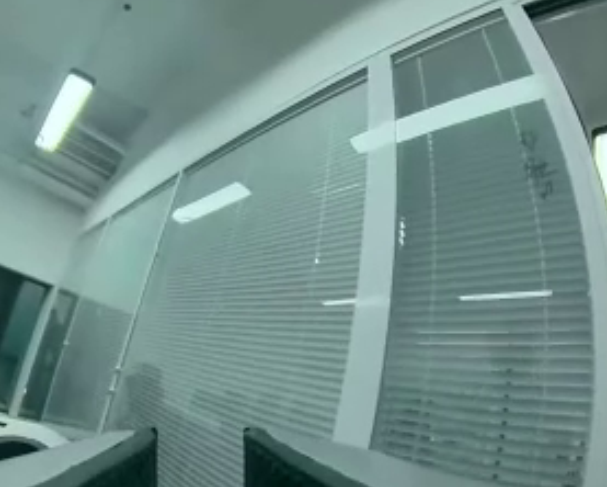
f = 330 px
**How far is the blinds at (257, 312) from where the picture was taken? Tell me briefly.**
The depth of the blinds at (257, 312) is 108.8 cm.

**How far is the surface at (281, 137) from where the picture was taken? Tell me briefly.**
The depth of the surface at (281, 137) is 146.1 cm.

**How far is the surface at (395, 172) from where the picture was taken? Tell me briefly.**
The depth of the surface at (395, 172) is 97.7 cm.

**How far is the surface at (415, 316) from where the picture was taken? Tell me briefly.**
The depth of the surface at (415, 316) is 77.5 cm.

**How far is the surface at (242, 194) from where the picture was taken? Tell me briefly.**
The depth of the surface at (242, 194) is 147.2 cm.

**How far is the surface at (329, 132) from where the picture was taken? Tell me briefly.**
The depth of the surface at (329, 132) is 125.3 cm.

